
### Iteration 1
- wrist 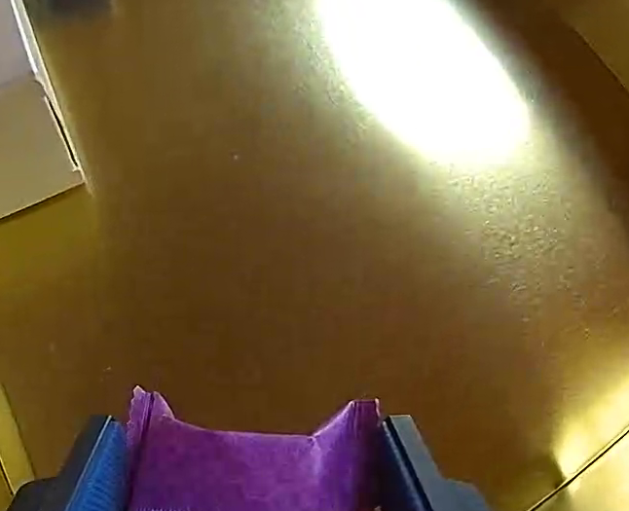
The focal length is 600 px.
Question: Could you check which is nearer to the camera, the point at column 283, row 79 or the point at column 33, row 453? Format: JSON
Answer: {"estimate": "point at column 33, row 453"}


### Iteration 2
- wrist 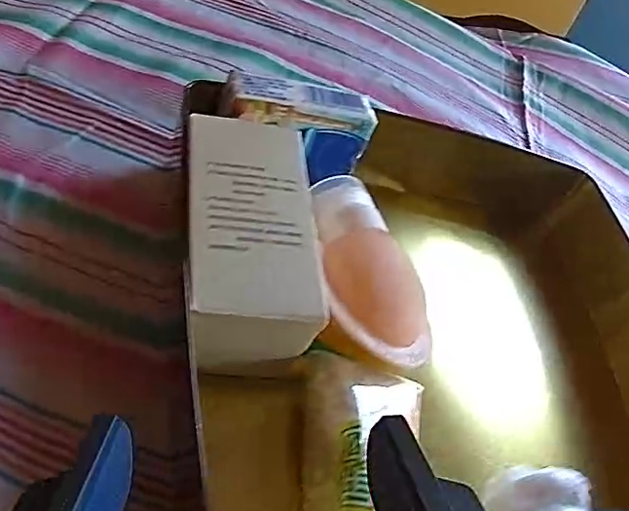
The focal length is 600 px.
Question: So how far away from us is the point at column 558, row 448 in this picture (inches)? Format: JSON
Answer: {"estimate_in": 11.4}


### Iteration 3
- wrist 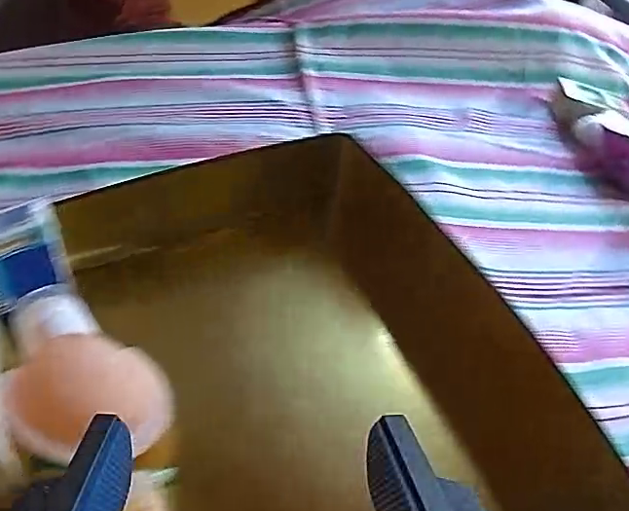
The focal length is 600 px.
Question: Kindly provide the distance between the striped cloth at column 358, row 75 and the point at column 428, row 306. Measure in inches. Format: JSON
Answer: {"estimate_in": 10.1}


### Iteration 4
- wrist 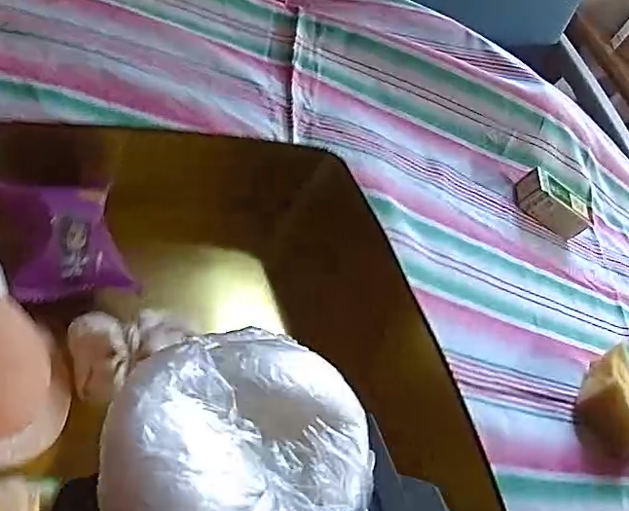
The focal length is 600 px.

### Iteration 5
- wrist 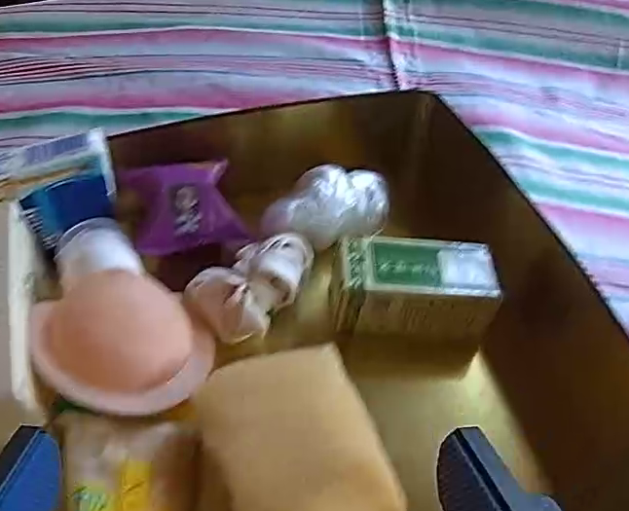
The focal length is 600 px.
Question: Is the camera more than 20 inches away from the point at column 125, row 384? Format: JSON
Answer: {"estimate": false}

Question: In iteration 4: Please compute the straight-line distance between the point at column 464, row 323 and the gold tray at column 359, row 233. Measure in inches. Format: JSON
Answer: {"estimate_in": 4.7}

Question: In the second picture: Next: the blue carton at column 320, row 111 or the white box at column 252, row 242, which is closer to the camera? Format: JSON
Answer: {"estimate": "white box"}

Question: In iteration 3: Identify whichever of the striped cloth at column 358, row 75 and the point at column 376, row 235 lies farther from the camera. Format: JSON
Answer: {"estimate": "striped cloth at column 358, row 75"}

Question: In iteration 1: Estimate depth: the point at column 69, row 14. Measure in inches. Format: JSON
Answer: {"estimate_in": 7.8}

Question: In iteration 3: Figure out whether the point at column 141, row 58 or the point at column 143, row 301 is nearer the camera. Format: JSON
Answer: {"estimate": "point at column 143, row 301"}

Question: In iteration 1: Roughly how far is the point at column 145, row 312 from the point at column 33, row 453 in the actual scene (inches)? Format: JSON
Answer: {"estimate_in": 1.9}

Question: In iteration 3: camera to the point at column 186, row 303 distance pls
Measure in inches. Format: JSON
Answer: {"estimate_in": 12.5}

